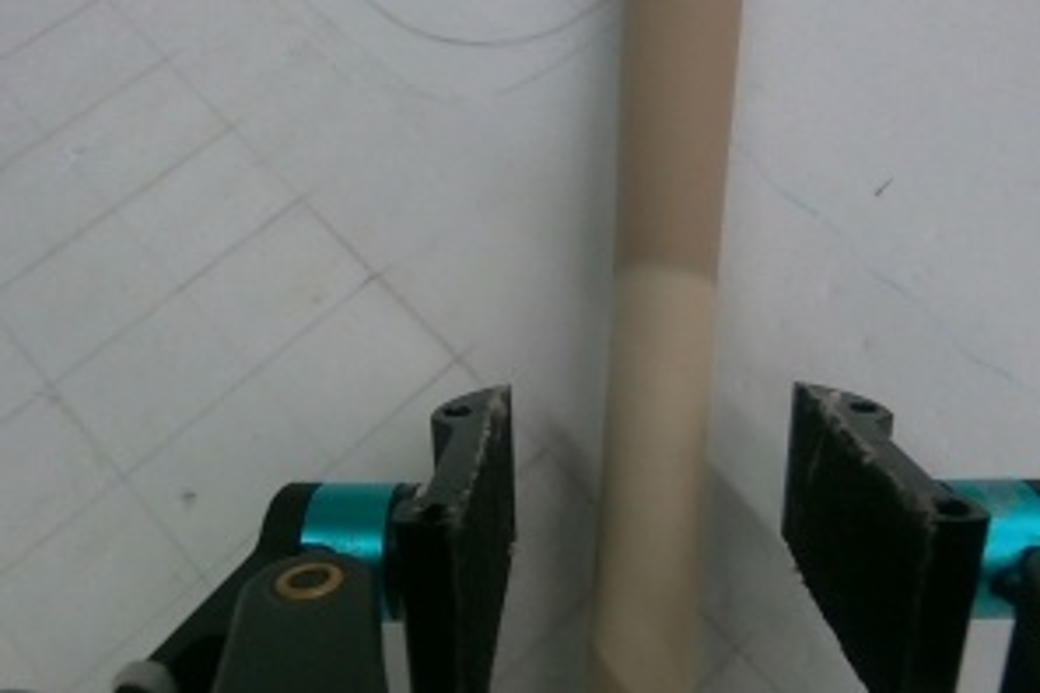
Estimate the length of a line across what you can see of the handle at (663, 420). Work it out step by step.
Actual size ≈ 1.3 cm
Edges: (606, 416), (704, 423)
Size in pixels = √((704 − 606)² + (423 − 416)²) = 98 px
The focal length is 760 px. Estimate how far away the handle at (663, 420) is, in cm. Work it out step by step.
Depth = focal length × actual size / size in pixels = 760 × 1.3 / 98 = 10.1 cm
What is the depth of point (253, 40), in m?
0.13
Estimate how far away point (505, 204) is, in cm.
12.0
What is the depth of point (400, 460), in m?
0.11
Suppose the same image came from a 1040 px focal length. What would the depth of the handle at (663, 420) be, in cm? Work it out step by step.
Depth = focal length × actual size / size in pixels = 1040 × 1.3 / 98 = 13.8 cm
